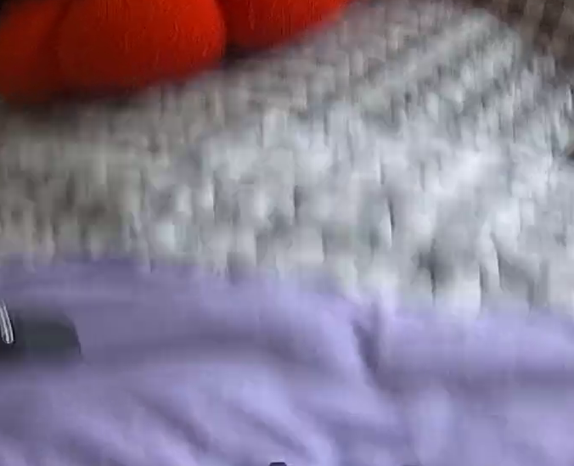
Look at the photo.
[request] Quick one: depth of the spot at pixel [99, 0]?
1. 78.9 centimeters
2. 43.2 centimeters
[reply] 2
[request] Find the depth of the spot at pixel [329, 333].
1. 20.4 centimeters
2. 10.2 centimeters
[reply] 1
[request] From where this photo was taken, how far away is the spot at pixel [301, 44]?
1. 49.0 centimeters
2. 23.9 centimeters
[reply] 1
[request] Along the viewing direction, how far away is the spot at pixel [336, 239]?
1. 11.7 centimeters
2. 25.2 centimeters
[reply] 2
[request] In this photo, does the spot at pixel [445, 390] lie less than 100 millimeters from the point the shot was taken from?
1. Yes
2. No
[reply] 2
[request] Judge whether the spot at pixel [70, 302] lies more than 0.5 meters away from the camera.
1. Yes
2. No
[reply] 2
